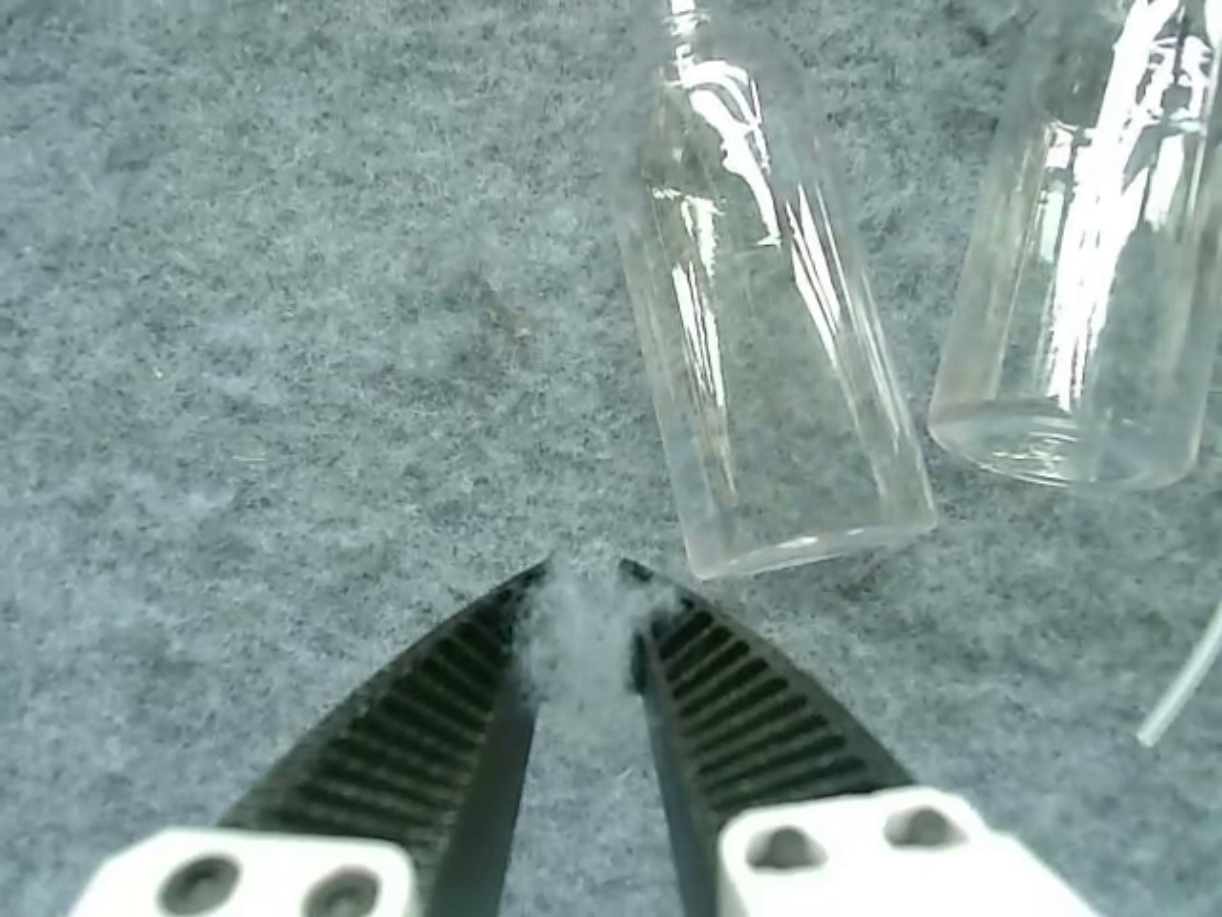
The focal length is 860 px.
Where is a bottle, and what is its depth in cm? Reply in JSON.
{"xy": [795, 463], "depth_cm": 17.0}
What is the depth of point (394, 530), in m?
0.168
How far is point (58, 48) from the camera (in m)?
0.189
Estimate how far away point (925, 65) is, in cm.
18.7
